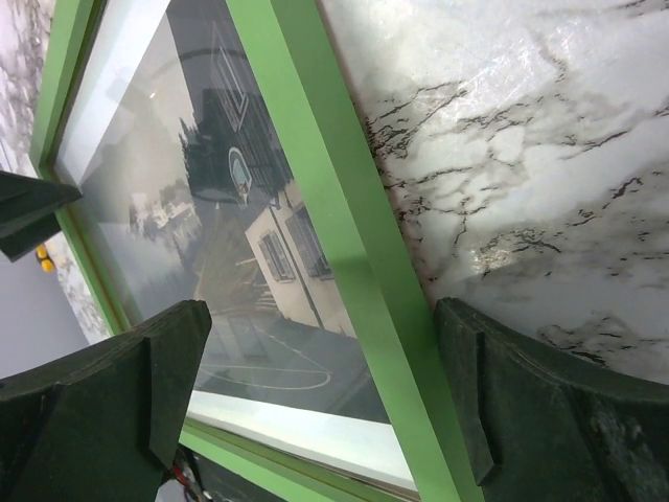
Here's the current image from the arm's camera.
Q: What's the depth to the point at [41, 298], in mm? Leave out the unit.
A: 741
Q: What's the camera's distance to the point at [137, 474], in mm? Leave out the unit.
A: 97
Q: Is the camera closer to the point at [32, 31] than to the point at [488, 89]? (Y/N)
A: N
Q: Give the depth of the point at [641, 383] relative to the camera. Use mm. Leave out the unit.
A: 72
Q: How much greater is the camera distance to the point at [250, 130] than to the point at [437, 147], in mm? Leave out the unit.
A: 53
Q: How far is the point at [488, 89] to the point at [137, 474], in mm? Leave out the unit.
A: 134
